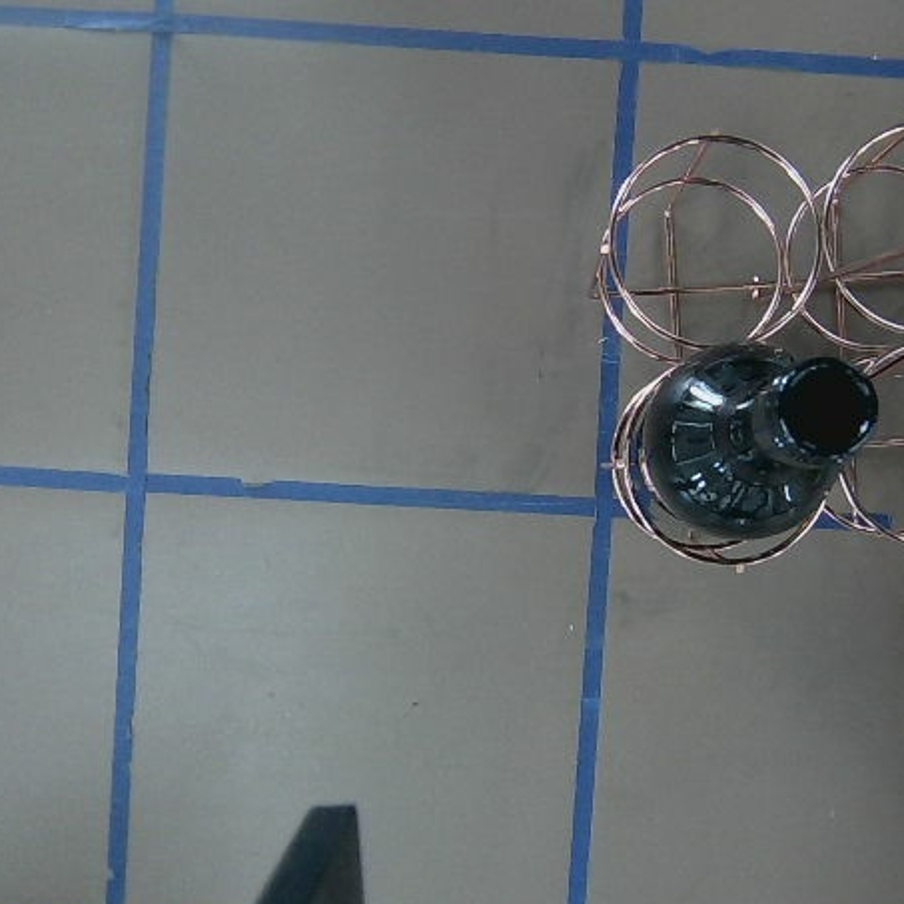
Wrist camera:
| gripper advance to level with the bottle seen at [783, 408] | 7.7 cm |
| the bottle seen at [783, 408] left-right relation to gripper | right |
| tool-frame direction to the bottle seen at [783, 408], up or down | up |
